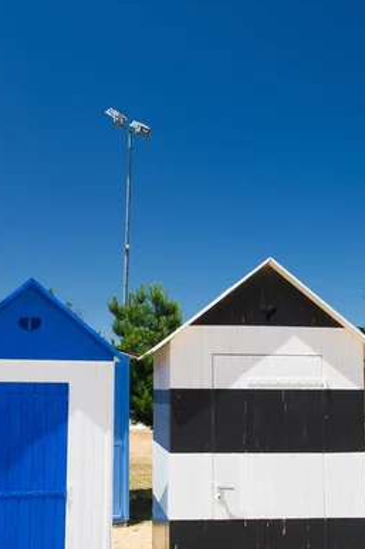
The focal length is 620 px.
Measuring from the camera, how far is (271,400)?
6.20 m

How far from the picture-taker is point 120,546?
895cm

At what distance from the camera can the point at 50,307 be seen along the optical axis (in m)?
5.92

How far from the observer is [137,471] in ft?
53.0

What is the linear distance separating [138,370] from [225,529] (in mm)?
6838

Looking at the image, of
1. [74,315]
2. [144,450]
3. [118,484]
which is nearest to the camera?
[74,315]

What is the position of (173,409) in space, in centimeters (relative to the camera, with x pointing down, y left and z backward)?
(132, 8, -601)

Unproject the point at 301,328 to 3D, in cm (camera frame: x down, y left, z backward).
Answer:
(56, -121, -637)

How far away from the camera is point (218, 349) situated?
244 inches

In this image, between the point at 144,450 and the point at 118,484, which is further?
the point at 144,450

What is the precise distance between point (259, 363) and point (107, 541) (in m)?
2.25

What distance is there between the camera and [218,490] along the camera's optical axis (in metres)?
5.94

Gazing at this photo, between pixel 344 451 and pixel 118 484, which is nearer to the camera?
pixel 344 451

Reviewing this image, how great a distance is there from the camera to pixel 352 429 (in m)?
6.25

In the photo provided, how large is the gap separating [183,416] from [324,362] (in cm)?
154

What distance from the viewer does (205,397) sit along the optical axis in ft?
20.0

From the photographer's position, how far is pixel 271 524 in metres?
5.98

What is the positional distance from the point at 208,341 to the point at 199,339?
0.09 m

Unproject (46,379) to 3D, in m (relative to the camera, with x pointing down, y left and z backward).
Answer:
(1.01, 1.30, -5.83)

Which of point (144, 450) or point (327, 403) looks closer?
point (327, 403)

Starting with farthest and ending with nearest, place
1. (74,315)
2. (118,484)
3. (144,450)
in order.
1. (144,450)
2. (118,484)
3. (74,315)

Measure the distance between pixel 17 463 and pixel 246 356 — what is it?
2.44 metres

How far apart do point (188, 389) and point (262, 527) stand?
1.51 m
